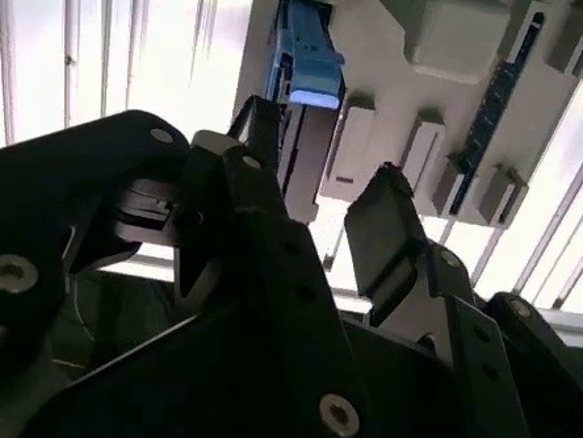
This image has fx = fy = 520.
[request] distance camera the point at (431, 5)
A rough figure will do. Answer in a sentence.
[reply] The point at (431, 5) sits about 17 centimetres away.
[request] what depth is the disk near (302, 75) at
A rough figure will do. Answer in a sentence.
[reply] I'd estimate 17 centimetres.
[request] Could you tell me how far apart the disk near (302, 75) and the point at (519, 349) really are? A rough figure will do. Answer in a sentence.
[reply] It comes to 10 centimetres.
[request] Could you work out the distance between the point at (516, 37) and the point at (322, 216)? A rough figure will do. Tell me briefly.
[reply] Just about 18 centimetres.
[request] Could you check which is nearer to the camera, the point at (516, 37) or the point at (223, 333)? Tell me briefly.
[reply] Going with the point at (223, 333).
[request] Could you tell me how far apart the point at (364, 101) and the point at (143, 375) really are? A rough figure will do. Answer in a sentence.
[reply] The distance is about 29 centimetres.
